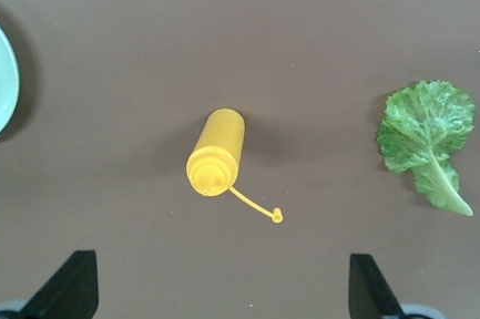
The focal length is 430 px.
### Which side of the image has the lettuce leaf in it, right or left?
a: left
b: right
b

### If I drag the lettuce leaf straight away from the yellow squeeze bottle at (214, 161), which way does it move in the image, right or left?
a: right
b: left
a

